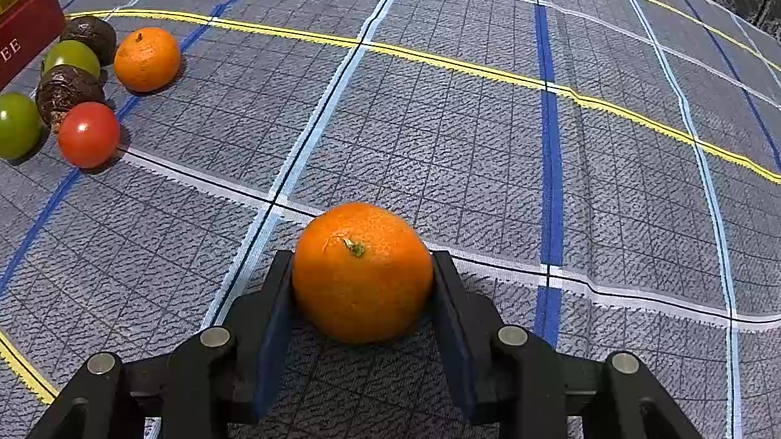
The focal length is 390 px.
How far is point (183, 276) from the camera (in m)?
0.12
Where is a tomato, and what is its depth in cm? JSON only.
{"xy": [89, 130], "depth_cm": 14.1}
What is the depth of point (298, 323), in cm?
11.6
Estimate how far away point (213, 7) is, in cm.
24.4
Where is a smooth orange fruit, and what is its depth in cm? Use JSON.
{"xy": [362, 265], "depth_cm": 9.8}
